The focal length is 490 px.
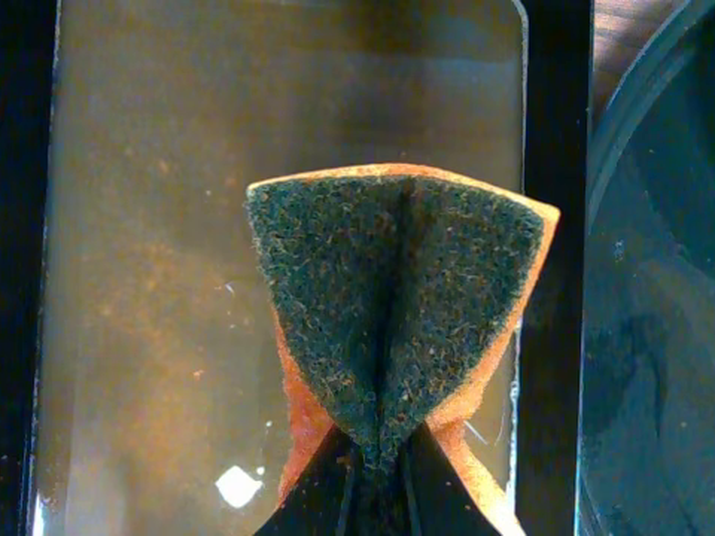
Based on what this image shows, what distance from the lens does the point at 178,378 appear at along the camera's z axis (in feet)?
0.580

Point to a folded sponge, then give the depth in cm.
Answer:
(396, 320), 8.5 cm

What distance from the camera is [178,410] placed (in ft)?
0.579

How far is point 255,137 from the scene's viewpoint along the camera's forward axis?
17.9 centimetres

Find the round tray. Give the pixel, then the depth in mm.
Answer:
(674, 372), 187 mm

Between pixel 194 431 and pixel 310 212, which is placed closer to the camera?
pixel 310 212

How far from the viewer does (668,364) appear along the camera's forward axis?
0.613 ft

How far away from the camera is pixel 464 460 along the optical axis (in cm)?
8.3

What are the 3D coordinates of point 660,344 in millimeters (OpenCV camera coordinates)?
(121, 31, 187)

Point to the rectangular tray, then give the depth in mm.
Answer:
(2, 298), 156 mm

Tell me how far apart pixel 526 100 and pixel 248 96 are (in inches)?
4.17

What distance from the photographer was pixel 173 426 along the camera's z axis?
0.176 metres

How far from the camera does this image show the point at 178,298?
0.177 m

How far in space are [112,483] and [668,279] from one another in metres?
0.224

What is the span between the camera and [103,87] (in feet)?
0.577

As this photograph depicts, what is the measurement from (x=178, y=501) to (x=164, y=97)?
14.6 cm

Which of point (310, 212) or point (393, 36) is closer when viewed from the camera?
point (310, 212)

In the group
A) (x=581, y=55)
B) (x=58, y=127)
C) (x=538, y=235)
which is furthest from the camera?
(x=58, y=127)

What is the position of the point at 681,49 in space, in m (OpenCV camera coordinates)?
(0.128, -0.086, 0.183)

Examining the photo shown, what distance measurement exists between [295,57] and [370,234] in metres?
0.120
